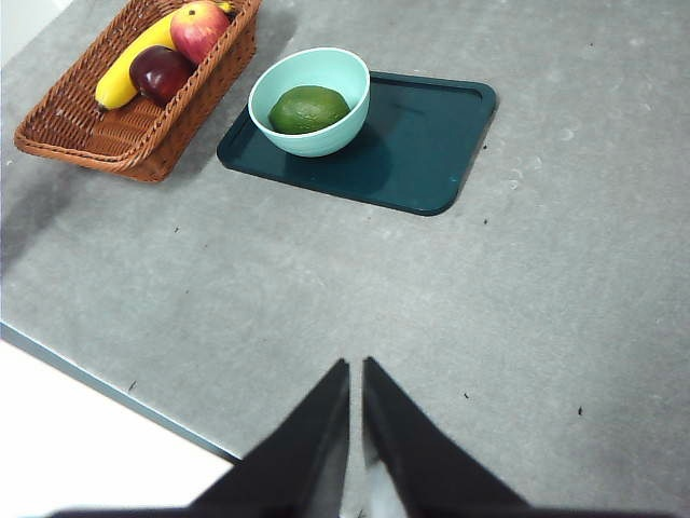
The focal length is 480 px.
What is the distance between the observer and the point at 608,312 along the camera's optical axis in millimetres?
356

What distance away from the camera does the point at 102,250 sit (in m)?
0.500

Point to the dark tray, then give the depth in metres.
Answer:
(431,140), 0.473 metres

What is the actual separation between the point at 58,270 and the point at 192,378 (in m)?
0.212

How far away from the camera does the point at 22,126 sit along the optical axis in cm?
53.4

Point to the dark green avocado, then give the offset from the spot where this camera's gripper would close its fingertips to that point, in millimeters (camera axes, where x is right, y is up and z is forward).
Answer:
(309, 109), offset (-43, 171, 341)

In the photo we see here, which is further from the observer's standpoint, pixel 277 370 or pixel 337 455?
pixel 277 370

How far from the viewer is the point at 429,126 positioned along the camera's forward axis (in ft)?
1.586

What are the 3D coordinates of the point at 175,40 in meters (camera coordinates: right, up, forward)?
(-0.202, 0.246, 0.554)

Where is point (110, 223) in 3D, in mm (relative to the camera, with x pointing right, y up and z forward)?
(-257, 36, 517)

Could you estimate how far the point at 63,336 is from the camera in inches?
17.86

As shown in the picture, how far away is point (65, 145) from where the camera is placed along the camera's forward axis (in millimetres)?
569

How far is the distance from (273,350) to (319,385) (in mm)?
304

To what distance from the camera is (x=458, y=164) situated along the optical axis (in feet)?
1.465

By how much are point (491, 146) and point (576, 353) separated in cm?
20.8

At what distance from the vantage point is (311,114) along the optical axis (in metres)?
0.463

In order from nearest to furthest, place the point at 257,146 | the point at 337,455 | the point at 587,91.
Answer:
the point at 337,455, the point at 587,91, the point at 257,146

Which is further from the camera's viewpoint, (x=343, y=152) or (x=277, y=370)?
(x=343, y=152)

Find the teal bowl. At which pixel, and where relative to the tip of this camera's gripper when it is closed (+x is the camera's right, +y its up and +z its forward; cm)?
(315, 76), offset (-4.1, 21.8, 38.4)

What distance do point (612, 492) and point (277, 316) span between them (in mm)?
269
